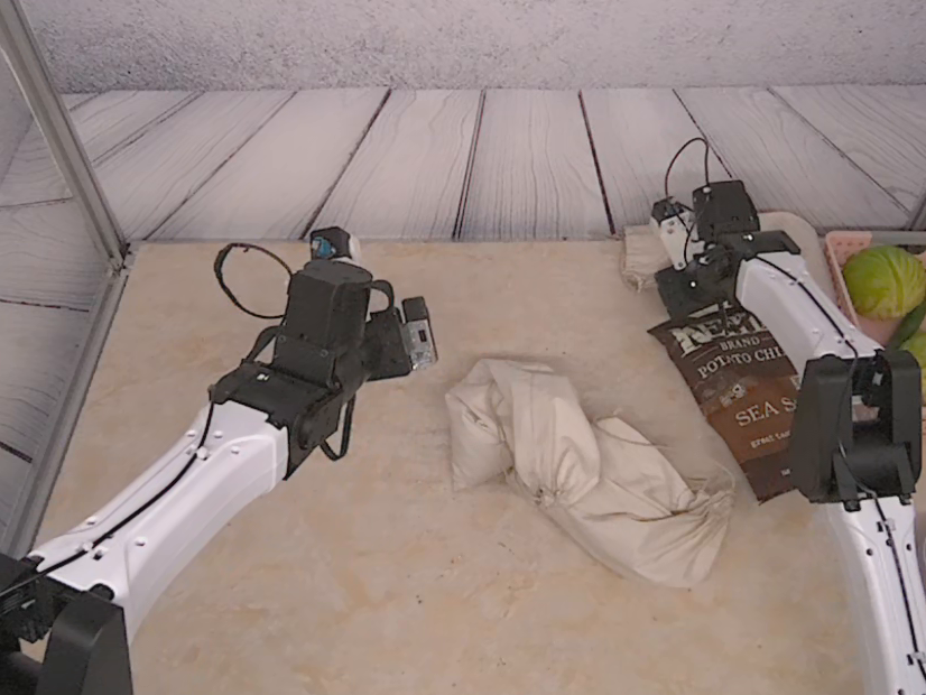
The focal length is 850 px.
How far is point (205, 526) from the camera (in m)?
0.53
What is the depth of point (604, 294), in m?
1.19
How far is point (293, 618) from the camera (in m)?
0.89
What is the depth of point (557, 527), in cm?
91.7
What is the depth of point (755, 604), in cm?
89.1
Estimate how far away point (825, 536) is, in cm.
72.5
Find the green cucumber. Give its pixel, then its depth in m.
(909, 323), 1.117 m
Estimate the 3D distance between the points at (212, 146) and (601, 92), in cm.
52.3
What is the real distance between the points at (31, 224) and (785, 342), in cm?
90.1
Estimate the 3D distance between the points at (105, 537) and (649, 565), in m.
0.56
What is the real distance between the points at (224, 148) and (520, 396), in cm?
55.0
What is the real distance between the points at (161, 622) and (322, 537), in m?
0.18
